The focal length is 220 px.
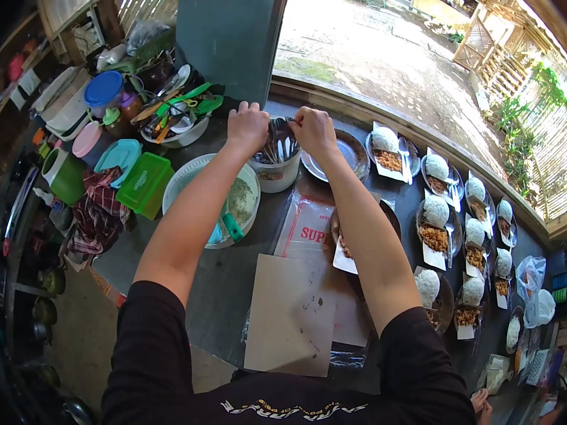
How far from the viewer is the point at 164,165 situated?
493 millimetres

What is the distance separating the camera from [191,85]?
563 mm

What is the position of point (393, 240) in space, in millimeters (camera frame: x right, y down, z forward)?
(158, 39, 283)

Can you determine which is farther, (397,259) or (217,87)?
(217,87)

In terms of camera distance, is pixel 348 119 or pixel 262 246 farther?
pixel 348 119

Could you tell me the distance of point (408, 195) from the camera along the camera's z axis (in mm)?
566

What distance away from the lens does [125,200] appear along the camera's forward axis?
1.469 ft

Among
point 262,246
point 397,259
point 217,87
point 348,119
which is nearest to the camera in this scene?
point 397,259

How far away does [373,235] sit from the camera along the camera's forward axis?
294mm

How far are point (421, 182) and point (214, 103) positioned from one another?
66.5cm

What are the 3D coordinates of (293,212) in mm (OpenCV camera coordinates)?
(24, 1, 526)

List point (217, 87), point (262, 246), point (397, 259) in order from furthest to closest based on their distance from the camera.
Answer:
1. point (217, 87)
2. point (262, 246)
3. point (397, 259)

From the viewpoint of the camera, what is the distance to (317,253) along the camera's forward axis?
1.622 ft

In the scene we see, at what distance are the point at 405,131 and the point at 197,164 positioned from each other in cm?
64.2

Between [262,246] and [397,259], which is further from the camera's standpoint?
[262,246]

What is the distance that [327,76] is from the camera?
7.627 ft

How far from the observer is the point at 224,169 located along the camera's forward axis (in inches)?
13.40

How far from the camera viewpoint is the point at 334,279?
0.471m

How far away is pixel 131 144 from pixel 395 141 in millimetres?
800

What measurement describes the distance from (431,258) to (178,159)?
0.764 m

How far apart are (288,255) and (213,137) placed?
41.8 cm

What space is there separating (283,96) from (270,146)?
34.4 cm

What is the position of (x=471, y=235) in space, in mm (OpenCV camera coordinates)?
(576, 67, 482)
